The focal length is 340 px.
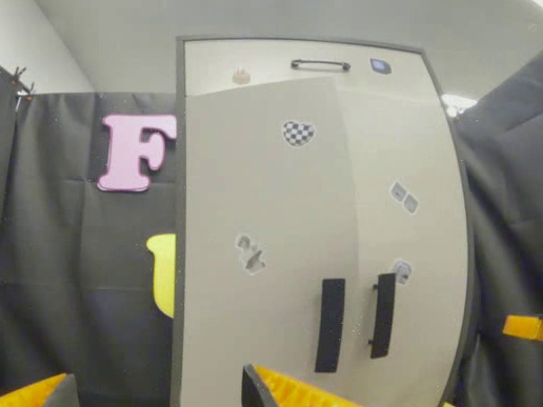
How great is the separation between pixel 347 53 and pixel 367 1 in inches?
76.54

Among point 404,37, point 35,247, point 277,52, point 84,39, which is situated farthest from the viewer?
point 404,37

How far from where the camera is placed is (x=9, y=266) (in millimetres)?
762

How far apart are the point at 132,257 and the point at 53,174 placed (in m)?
0.414

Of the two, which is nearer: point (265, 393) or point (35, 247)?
point (265, 393)

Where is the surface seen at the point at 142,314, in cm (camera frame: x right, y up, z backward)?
(-35.8, -37.8, -88.7)

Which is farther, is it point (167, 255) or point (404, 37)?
point (404, 37)

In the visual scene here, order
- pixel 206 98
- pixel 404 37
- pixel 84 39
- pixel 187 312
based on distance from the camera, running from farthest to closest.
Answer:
pixel 404 37, pixel 84 39, pixel 206 98, pixel 187 312

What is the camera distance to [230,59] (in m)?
0.613

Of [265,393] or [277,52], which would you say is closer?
[265,393]

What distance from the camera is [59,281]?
0.818 metres

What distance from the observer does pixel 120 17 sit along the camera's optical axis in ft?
6.013

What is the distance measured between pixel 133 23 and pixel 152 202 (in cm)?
179.5

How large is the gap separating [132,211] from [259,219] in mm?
640

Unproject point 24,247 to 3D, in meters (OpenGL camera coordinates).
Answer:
(-0.720, -0.156, -0.795)

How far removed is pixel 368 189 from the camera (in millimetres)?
511

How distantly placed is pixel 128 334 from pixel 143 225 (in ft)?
1.270

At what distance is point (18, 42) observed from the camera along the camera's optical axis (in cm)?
126.5

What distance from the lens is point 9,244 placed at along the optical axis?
779 millimetres

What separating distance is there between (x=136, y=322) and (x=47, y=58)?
1.954m

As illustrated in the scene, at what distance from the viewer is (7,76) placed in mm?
896

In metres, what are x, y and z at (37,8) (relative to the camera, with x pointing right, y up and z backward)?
(-1.356, 1.502, -1.449)

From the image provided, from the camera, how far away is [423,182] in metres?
0.544
